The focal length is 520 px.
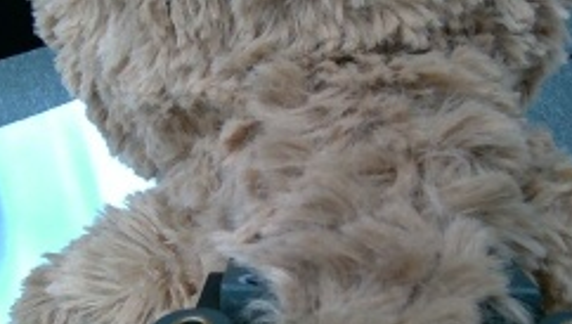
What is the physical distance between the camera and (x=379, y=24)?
0.094m

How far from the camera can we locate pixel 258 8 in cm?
9.7

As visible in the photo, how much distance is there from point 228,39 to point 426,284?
5.8 centimetres

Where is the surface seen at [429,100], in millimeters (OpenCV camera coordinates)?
(26, -11, 92)

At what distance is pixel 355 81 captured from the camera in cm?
9.3

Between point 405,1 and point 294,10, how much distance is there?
0.020 m

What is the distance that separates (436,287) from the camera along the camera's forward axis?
0.242 feet

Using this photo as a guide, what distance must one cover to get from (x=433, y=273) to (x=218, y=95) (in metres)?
0.051

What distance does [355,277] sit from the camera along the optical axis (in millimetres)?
77

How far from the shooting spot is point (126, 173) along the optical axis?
481 millimetres

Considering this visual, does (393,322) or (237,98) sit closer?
(393,322)

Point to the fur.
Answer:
(360, 216)

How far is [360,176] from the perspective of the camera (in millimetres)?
85

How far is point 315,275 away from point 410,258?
0.015 meters

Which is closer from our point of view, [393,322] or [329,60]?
[393,322]

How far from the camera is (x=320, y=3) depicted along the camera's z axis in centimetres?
9.5

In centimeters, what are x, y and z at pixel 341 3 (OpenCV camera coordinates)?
(1.0, -2.8, 9.4)
